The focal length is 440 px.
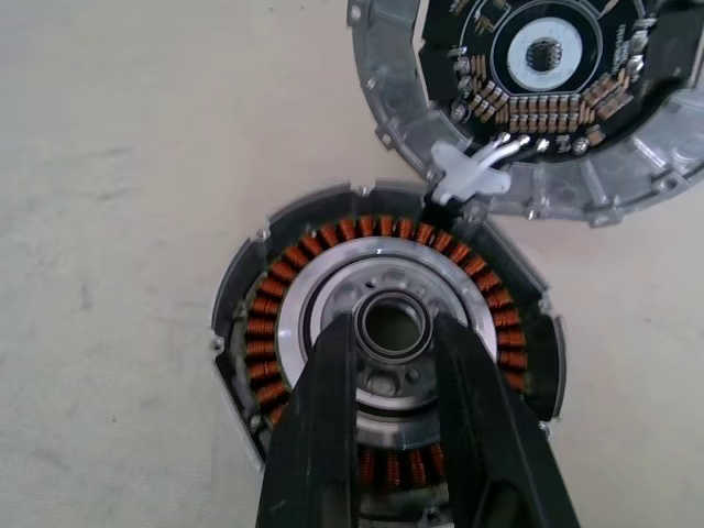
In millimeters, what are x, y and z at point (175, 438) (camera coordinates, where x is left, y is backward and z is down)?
(47, -116, 48)

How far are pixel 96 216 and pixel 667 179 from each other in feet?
0.572

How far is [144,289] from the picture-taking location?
0.139 m

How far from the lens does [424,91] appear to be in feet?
0.381

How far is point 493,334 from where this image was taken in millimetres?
103

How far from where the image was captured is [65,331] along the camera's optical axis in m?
0.129

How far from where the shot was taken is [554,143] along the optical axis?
11.0 centimetres

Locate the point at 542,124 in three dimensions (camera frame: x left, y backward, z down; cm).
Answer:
(-4.9, -10.8, -3.4)

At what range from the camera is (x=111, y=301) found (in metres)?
0.136

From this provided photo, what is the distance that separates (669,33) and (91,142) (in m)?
0.191

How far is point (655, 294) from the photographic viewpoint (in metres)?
0.149

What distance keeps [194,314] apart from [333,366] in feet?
0.240

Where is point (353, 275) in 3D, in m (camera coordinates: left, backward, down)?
(-0.001, -0.108, 0.004)

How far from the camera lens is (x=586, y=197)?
0.112 m

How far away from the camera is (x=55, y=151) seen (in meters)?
0.170

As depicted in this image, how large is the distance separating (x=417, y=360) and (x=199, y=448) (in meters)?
0.064

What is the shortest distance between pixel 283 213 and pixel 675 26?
0.320 feet

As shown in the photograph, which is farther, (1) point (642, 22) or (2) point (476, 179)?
(2) point (476, 179)
